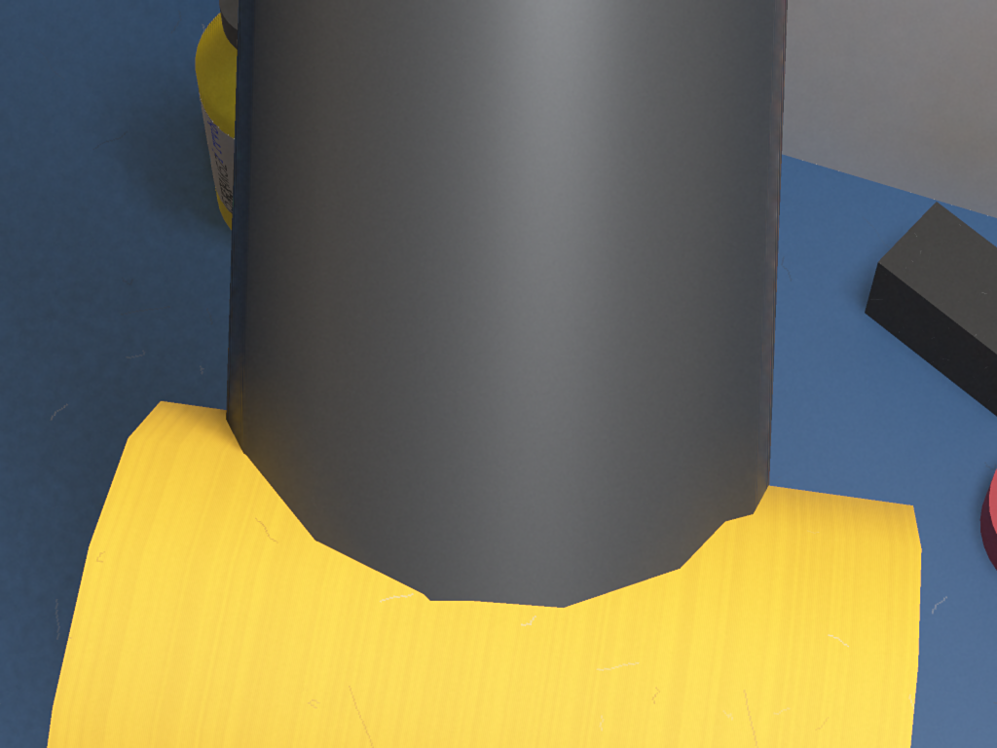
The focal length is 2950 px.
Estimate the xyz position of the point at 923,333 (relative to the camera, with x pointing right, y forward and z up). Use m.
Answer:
(0.142, 0.988, 0.014)

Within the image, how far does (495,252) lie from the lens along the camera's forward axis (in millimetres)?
382

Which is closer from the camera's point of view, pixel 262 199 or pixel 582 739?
pixel 582 739

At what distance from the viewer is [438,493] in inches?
15.09

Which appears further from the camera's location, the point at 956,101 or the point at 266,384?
the point at 956,101

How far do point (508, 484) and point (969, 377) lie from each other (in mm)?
624

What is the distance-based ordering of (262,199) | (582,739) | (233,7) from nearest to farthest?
(582,739) < (262,199) < (233,7)

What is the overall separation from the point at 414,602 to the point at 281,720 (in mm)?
23

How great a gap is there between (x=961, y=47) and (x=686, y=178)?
1.870 feet

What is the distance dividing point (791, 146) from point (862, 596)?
651 mm

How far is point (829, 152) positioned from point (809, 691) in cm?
66.0

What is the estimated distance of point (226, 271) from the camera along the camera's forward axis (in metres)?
1.01

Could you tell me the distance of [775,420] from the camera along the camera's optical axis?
99.2cm

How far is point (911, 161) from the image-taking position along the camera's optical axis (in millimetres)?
1011

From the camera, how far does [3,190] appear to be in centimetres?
102.8

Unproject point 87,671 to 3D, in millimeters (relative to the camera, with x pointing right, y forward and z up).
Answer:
(-53, 379, -38)

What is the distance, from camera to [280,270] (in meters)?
0.40

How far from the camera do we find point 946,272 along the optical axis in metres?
0.97

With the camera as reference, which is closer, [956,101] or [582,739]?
[582,739]

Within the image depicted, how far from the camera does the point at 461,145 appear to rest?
0.38 metres

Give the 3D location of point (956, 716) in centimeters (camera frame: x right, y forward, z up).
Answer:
(14.7, 94.8, -11.0)

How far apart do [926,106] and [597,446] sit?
2.015ft

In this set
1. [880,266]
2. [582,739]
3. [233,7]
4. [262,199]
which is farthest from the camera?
[880,266]
